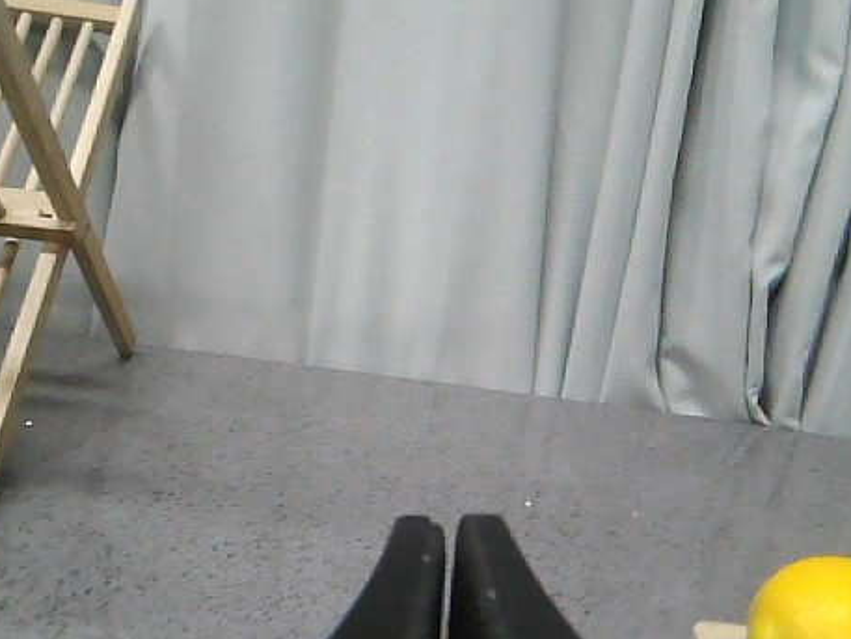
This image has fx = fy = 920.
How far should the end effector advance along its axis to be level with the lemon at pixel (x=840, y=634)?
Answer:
Measured along the approach axis, the fingertips are short of the lemon at pixel (x=840, y=634) by 211 mm.
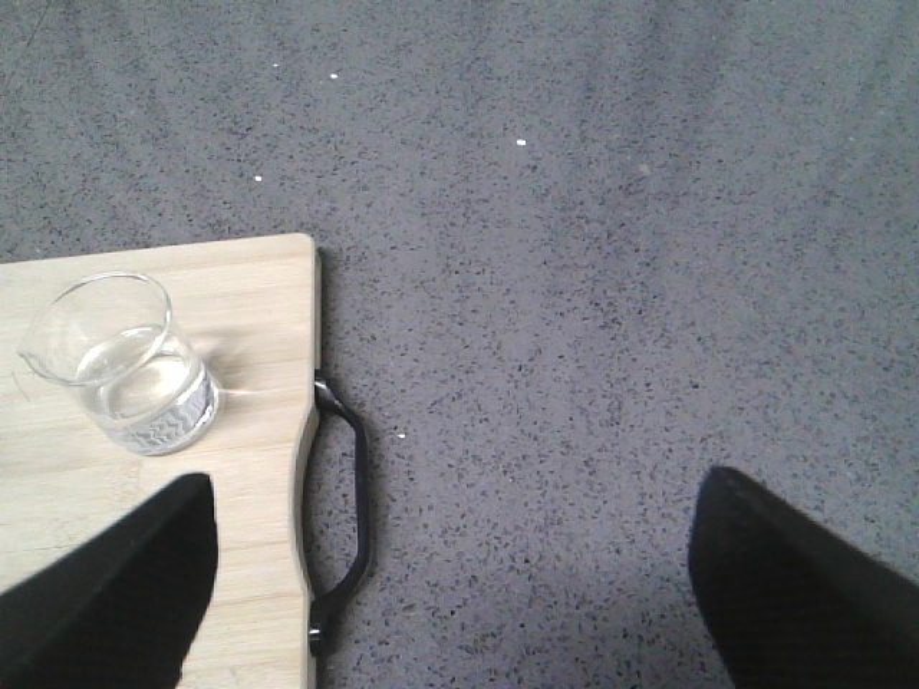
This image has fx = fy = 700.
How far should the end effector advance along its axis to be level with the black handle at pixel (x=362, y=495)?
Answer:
Measured along the approach axis, the fingertips are short of the black handle at pixel (x=362, y=495) by 139 mm.
